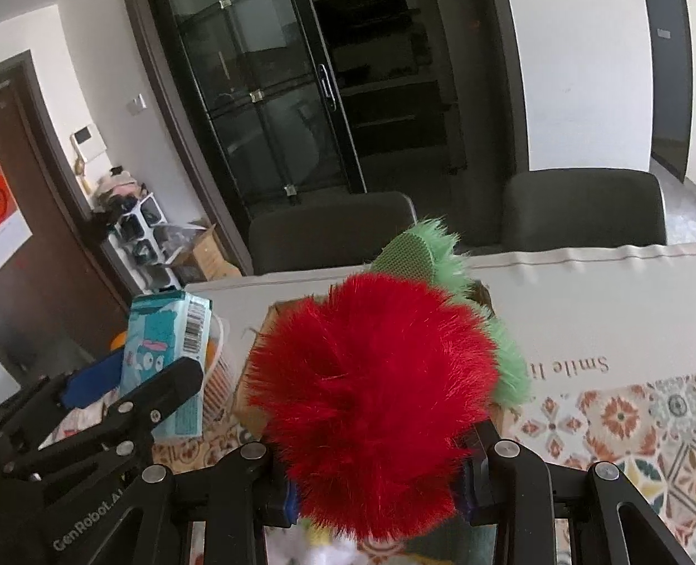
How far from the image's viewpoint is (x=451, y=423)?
74mm

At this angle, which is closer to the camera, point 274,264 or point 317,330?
point 317,330

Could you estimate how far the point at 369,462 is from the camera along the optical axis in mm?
71

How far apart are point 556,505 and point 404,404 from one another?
4.6cm

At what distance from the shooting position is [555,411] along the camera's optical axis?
1.068 feet

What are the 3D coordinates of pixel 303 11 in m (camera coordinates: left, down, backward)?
(0.206, -1.084, -1.052)

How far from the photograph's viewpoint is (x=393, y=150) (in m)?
3.13

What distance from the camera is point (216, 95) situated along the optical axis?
138.5 cm

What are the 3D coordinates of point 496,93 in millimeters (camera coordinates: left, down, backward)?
(-615, -824, -1215)

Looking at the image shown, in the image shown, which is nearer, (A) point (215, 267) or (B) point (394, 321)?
(B) point (394, 321)

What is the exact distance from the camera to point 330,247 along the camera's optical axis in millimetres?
676

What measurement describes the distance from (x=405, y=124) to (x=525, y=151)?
2020 mm

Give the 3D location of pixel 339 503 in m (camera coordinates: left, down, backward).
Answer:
(0.003, 0.055, -0.074)

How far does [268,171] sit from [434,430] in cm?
169.7

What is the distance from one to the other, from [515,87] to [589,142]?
38.5 centimetres

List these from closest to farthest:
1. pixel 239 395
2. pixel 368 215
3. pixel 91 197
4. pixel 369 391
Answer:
pixel 369 391, pixel 239 395, pixel 368 215, pixel 91 197

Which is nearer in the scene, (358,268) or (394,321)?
(394,321)

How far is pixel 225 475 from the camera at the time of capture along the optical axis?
0.07 m

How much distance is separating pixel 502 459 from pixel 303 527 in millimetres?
284

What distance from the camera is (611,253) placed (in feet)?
1.57

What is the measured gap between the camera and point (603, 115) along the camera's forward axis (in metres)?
0.94

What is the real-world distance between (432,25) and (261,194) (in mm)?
1164

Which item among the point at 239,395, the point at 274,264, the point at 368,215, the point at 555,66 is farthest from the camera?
the point at 555,66
